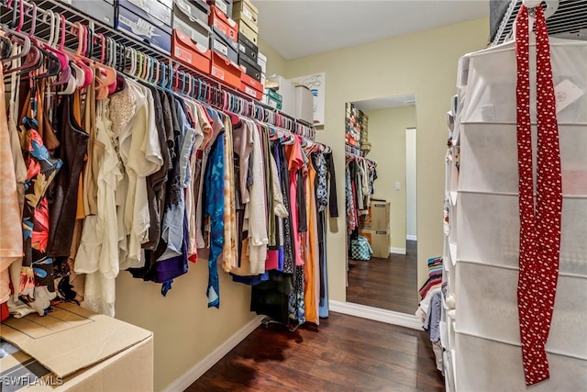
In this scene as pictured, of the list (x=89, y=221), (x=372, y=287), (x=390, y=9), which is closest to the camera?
(x=89, y=221)

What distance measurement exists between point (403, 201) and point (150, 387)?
7.68 feet

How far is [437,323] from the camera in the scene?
1.75 metres

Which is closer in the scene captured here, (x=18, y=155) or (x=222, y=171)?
(x=18, y=155)

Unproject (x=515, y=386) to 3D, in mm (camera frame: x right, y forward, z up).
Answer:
(683, 835, -588)

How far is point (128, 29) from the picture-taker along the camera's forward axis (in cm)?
108

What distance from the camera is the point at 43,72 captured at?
0.80 m

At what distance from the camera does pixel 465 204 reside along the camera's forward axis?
900mm

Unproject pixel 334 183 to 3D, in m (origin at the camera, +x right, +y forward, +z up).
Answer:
(0.40, 2.65, 0.13)

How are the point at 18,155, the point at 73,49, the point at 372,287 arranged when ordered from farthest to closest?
1. the point at 372,287
2. the point at 73,49
3. the point at 18,155

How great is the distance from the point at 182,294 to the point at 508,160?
67.1 inches

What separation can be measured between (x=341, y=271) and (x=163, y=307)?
171cm

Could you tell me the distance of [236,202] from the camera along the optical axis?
4.60ft

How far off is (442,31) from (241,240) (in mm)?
2417

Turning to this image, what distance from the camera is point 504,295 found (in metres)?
0.85

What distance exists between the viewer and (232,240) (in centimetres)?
134

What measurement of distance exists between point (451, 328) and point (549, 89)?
935 mm

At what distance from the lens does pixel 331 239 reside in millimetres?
2754

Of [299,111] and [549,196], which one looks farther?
[299,111]

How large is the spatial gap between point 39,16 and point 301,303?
2182mm

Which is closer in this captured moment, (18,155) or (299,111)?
(18,155)

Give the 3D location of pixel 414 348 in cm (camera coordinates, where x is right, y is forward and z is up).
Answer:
(92, 206, -116)

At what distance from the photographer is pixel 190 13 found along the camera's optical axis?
4.42ft
